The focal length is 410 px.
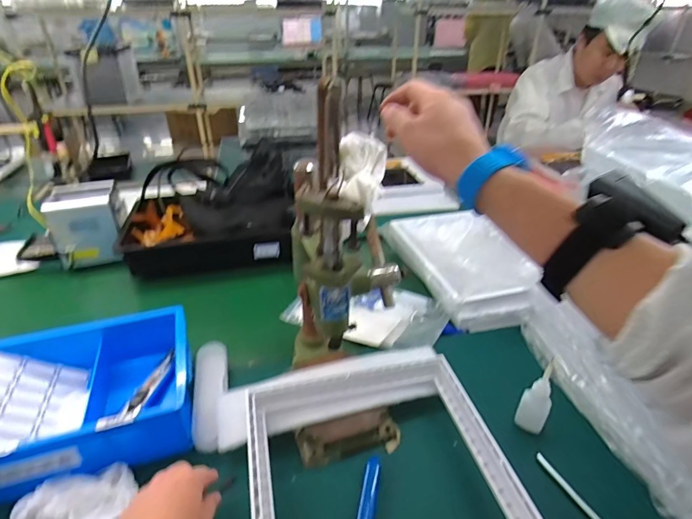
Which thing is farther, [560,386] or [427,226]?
[427,226]

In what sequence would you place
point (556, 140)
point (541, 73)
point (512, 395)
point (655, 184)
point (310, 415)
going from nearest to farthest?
point (655, 184) < point (310, 415) < point (512, 395) < point (556, 140) < point (541, 73)

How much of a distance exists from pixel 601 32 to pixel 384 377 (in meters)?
1.226

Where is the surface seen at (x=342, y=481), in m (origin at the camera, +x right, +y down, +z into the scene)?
(-0.005, 0.279, 0.511)

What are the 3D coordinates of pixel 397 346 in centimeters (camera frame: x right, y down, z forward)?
(8.3, 14.1, 66.1)

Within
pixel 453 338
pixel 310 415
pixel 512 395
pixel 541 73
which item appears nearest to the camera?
pixel 310 415

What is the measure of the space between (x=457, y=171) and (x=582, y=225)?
0.099 m

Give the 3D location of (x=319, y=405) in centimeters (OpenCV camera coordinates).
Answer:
(-3.5, 19.0, 52.9)

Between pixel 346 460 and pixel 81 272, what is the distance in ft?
2.387

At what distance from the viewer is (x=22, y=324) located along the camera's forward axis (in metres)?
0.837

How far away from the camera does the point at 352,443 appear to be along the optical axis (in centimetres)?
51.9

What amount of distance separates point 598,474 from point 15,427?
0.722 metres

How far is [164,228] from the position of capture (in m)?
0.923

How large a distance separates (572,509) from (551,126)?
101.5cm

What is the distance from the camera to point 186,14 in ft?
7.618

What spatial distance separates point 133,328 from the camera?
62.8 cm

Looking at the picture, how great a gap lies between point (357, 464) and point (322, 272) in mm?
271

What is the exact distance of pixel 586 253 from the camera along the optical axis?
282 millimetres

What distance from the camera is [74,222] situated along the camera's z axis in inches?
31.70

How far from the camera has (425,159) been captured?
1.136 feet

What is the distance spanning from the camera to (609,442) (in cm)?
52.9

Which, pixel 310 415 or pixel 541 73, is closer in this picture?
pixel 310 415

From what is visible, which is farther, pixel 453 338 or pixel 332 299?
pixel 453 338
